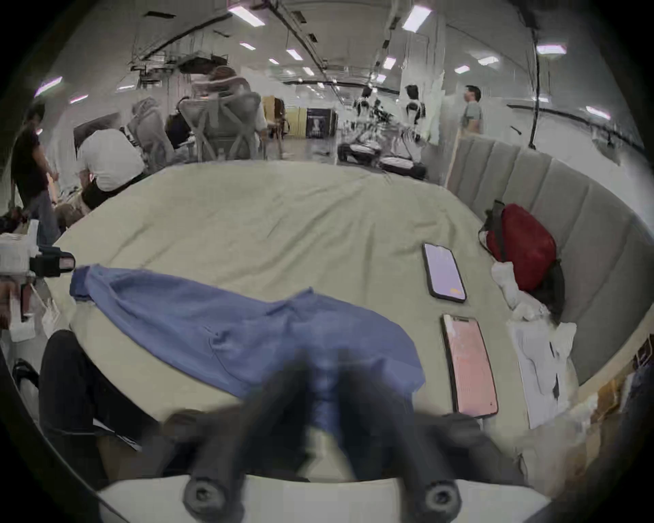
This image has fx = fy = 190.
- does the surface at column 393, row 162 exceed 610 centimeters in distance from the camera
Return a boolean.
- False
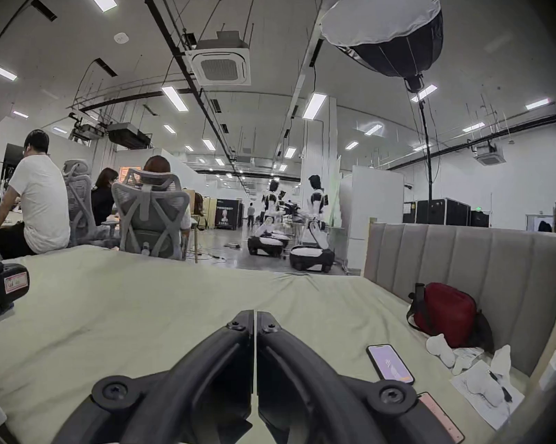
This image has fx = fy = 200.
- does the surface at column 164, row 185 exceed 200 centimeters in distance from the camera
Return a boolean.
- False
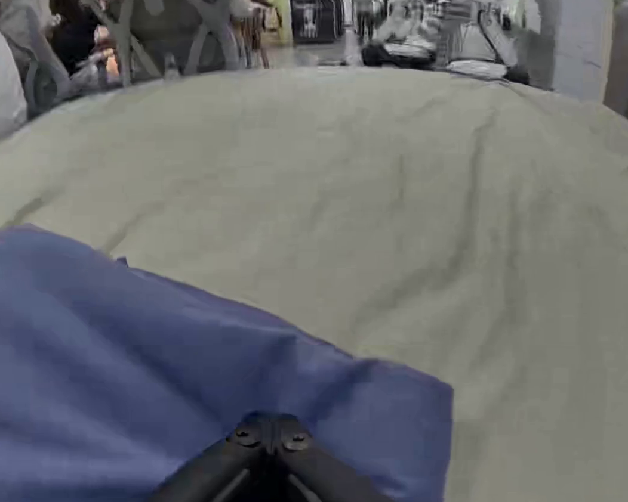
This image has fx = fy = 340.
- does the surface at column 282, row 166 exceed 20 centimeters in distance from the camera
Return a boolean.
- True
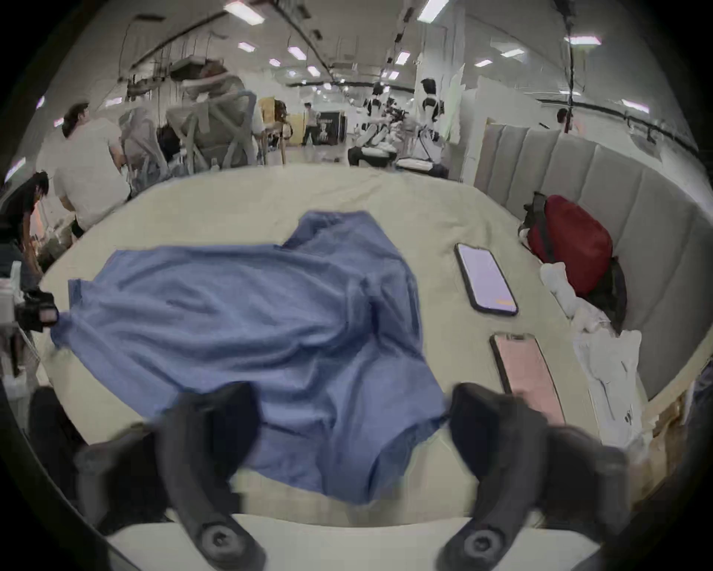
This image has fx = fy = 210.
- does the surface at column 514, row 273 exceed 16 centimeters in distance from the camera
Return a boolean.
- True
